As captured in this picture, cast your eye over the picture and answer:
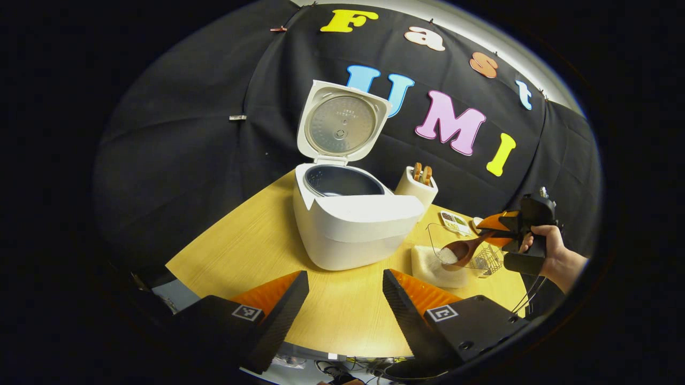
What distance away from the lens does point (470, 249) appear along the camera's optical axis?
0.985 ft

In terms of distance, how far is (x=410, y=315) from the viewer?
0.249 feet

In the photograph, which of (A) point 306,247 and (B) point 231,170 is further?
(B) point 231,170

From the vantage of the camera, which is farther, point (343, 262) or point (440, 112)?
point (440, 112)

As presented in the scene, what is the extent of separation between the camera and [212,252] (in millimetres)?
273

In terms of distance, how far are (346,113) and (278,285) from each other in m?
0.445

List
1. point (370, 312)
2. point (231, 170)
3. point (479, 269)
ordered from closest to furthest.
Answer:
point (370, 312) < point (479, 269) < point (231, 170)

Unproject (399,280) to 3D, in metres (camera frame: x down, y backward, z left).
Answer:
(0.081, -0.123, -0.047)

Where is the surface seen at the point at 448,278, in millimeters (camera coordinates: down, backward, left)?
(237, -322, -262)

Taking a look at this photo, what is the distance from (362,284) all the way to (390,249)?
0.349 feet

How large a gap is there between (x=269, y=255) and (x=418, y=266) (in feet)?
1.150

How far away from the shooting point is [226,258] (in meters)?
0.276

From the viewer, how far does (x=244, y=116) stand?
0.710 metres

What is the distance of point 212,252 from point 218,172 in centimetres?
64.5

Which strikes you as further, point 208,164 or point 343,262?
point 208,164

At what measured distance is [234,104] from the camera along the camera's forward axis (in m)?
0.621

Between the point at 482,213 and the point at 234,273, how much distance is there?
122.3 centimetres

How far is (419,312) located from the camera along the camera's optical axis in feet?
0.242

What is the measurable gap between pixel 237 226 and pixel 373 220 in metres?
0.337

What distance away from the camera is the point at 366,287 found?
1.021 ft

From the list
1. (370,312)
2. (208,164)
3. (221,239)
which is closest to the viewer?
(370,312)

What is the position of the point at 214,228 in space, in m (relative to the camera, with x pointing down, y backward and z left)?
(0.092, -0.332, 0.324)

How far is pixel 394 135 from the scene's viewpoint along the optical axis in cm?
74.2
